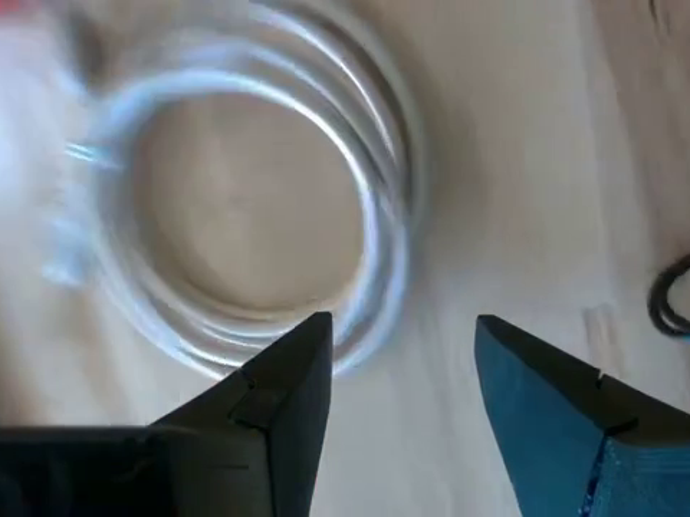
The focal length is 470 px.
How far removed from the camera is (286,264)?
7.92 inches

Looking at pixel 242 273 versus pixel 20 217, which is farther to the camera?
pixel 20 217

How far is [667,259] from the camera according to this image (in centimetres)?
16.1

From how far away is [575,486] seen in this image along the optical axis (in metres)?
0.07

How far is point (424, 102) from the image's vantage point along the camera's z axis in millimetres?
172

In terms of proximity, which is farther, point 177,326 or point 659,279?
point 177,326

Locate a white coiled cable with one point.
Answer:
[249,201]

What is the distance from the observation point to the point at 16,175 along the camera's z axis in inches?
8.97

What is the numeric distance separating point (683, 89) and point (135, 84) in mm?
209

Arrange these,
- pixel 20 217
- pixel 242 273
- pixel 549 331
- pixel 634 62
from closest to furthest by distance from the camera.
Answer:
pixel 634 62 → pixel 549 331 → pixel 242 273 → pixel 20 217

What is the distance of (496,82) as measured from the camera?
16.4 centimetres

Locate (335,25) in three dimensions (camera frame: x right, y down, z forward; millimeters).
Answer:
(-3, -87, 174)

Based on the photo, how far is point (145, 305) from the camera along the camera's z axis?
0.738 feet

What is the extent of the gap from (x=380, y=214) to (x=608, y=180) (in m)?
0.08

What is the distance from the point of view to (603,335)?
6.81 inches

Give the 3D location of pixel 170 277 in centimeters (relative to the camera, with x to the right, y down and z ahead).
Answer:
(-8.0, 0.9, 21.7)

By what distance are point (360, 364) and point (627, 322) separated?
0.353ft

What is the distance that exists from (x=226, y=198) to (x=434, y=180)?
0.09m
